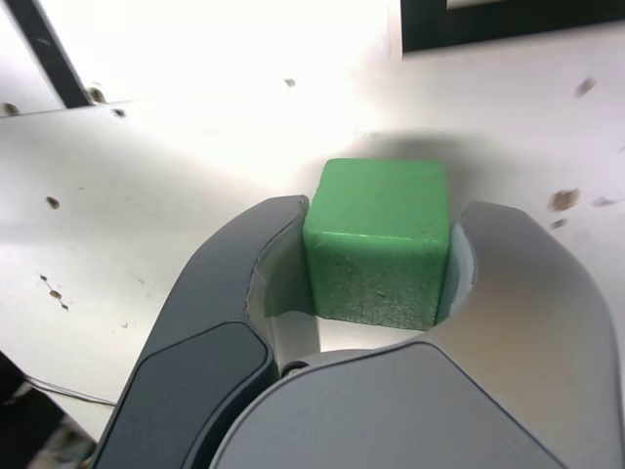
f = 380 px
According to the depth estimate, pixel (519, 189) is 19.1 cm from the camera.
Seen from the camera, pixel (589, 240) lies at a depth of 20.0 cm.
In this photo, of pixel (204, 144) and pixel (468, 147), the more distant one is pixel (204, 144).
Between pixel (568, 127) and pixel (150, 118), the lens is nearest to pixel (568, 127).
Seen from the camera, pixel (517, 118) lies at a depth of 17.0 cm.
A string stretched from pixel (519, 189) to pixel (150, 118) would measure 19.9 cm.
